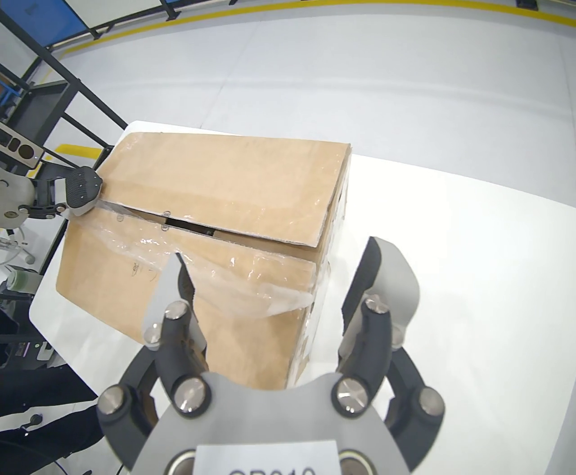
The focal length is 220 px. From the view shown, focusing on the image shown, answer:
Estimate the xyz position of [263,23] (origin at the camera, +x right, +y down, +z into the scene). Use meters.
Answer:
(-0.136, -1.787, 1.667)

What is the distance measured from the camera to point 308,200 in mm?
197

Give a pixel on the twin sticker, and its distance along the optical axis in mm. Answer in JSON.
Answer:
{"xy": [265, 456], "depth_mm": 46}

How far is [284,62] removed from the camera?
4.772ft

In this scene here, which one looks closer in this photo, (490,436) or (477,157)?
(490,436)

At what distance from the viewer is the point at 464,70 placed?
111.6cm

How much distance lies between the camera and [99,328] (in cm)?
42.7

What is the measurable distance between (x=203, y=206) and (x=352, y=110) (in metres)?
1.30

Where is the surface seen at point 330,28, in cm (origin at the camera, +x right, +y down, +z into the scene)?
(36.3, -154.2, 146.8)

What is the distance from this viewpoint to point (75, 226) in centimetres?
26.8

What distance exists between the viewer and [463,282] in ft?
0.94

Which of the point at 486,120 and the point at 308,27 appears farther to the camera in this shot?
the point at 308,27

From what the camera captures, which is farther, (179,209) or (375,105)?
(375,105)

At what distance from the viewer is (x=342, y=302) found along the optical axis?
0.32 metres

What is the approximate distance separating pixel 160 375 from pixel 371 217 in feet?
1.12

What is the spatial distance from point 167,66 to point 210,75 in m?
0.52

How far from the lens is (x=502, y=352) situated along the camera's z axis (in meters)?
0.25

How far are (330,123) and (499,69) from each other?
103.4 centimetres
